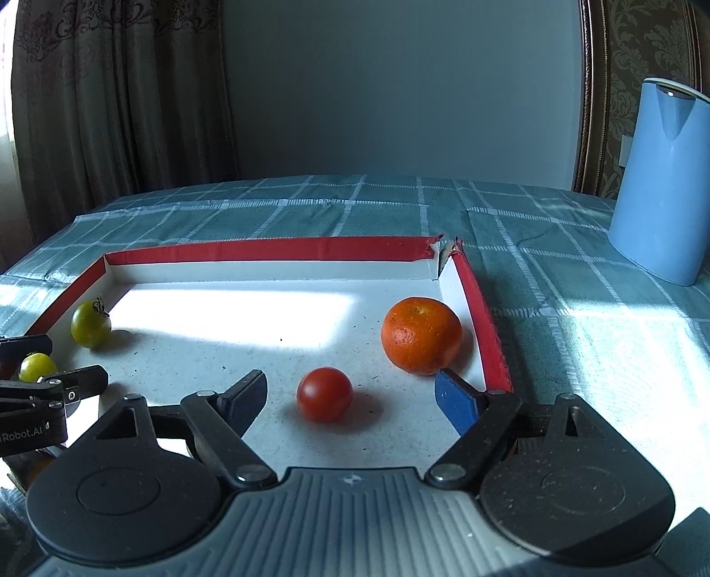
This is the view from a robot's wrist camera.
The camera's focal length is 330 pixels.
**Where the green tomato @ column 89, row 321 is the reference, is the red cherry tomato @ column 324, row 395 right or left of it in the photo?**
Right

**Based on the image, is the red cherry tomato @ column 324, row 395 more than 0.016m across?**
Yep

